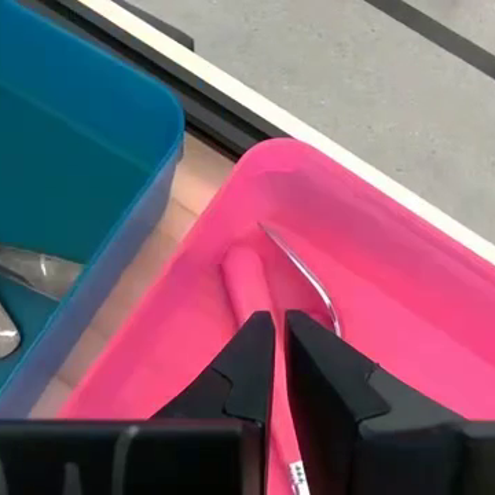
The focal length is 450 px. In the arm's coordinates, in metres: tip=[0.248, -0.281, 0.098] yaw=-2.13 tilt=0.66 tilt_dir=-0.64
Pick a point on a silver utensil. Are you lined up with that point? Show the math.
Silver utensil: pixel (293, 256)
Going straight down, the gripper lands at: (251, 354)
Offset right in the picture ≈ 0.020 m
Offset up in the picture ≈ 0.045 m
Picture right, in the arm's axes = (cos(yaw), sin(yaw)) = (cos(-2.13), sin(-2.13)) = (-0.531, -0.848)
Picture up, in the arm's axes = (-sin(yaw), cos(yaw)) = (0.848, -0.531)
Move = offset right · picture right + offset up · picture up = 0.020 · (-0.531, -0.848) + 0.045 · (0.848, -0.531) = (0.028, -0.041) m
Target = tip + move = (0.248, -0.281) + (0.028, -0.041) = (0.276, -0.322) m
Length of the move = √(0.028² + (-0.041)²) = 0.050 m
Lined up (within 0.02 m)? 0.050 ≥ 0.02, so no
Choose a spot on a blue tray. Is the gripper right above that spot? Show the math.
Blue tray: pixel (40, 128)
Going straight down, the gripper lands at: (251, 354)
Offset right in the picture ≈ -0.108 m
Offset up in the picture ≈ 0.110 m
Picture right, in the arm's axes = (cos(yaw), sin(yaw)) = (cos(-2.13), sin(-2.13)) = (-0.531, -0.848)
Picture up, in the arm's axes = (-sin(yaw), cos(yaw)) = (0.848, -0.531)
Move = offset right · picture right + offset up · picture up = -0.108 · (-0.531, -0.848) + 0.110 · (0.848, -0.531) = (0.151, 0.033) m
Target = tip + move = (0.248, -0.281) + (0.151, 0.033) = (0.399, -0.248) m
Length of the move = √(0.151² + 0.033²) = 0.155 m
Lined up (within 0.02 m)? 0.155 ≥ 0.02, so no
